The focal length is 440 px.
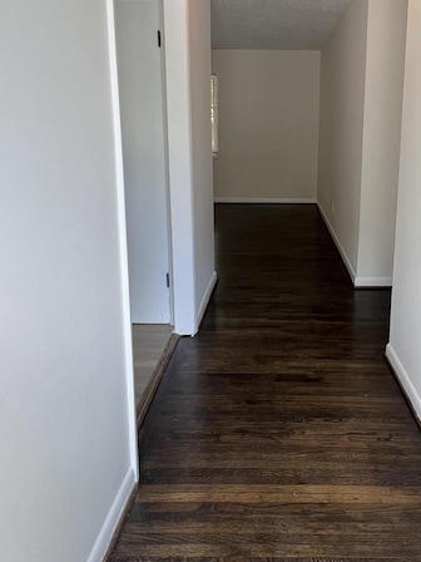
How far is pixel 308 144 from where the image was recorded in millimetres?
6884

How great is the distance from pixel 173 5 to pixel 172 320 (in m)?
1.97

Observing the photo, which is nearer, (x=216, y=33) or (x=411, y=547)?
(x=411, y=547)

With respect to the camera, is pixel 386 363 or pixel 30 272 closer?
pixel 30 272

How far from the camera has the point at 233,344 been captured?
292 centimetres

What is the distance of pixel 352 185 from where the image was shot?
12.5 ft

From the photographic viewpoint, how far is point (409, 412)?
85.7 inches

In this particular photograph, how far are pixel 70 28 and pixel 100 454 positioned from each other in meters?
1.28

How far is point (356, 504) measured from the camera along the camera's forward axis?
1744 mm

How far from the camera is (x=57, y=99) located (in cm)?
109

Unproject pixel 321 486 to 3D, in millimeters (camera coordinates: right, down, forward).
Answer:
(445, 763, 1838)

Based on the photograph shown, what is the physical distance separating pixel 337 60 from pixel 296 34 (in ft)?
3.06

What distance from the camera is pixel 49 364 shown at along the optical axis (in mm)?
1197

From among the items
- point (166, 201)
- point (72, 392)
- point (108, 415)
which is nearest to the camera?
point (72, 392)

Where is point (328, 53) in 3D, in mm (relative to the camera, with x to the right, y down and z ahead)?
(1586, -3076, 5327)

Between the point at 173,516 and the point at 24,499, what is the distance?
0.79 meters

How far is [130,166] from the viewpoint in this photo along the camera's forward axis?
279 cm

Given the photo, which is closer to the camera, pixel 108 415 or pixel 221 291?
pixel 108 415

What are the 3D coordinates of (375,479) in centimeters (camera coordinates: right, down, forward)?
(66, 76, 184)

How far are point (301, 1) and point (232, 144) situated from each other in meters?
3.37

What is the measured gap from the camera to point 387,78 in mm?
3067

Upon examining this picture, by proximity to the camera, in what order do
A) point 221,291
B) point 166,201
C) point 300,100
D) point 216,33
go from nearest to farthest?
point 166,201 < point 221,291 < point 216,33 < point 300,100

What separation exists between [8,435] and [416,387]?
5.89 ft
